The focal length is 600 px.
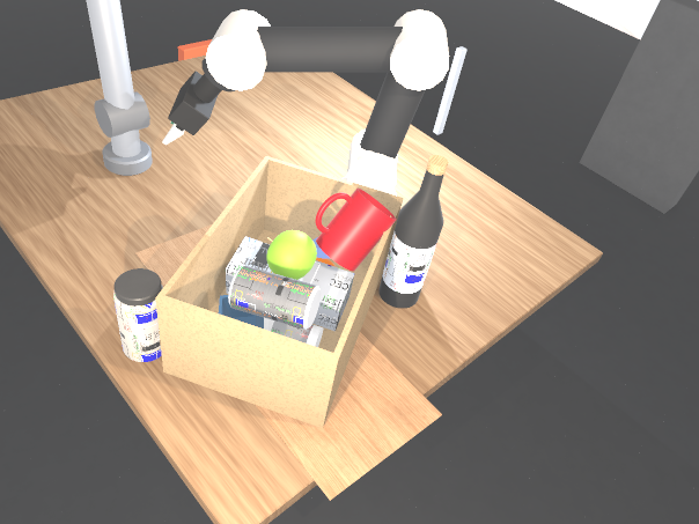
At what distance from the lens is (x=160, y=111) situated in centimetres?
143.7

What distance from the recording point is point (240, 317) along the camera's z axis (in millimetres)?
968

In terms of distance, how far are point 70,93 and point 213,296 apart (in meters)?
0.768

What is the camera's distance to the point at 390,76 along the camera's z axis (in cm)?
107.4

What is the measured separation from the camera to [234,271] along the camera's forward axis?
0.959 metres

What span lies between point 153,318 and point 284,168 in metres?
0.365

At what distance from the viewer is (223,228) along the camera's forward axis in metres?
0.954

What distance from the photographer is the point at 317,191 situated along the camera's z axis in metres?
1.084

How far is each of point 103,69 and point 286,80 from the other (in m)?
0.619

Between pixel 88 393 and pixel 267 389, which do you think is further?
pixel 88 393

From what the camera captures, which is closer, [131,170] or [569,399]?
[131,170]

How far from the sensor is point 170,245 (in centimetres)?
111.8

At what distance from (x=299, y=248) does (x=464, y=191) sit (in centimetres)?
61.0

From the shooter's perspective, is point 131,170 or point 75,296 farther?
point 131,170

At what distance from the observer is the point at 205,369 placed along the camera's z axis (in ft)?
2.894

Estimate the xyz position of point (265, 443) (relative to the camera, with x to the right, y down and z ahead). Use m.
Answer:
(-0.121, 0.262, 0.862)

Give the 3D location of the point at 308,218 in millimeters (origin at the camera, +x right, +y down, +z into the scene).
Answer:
(-78, -83, 1131)
